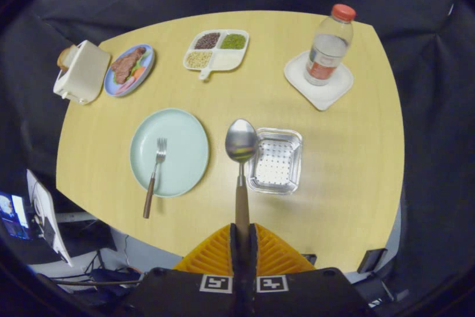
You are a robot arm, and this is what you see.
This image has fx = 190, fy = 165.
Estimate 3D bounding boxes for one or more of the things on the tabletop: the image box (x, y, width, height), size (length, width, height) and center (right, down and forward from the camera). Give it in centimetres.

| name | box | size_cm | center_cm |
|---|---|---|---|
| light green plate | [130, 108, 79, 90] | [22.0, 20.2, 1.5] | [-16.0, -0.8, 39.3] |
| white divided dish | [182, 29, 67, 51] | [18.0, 15.6, 1.8] | [-6.2, -29.4, 40.5] |

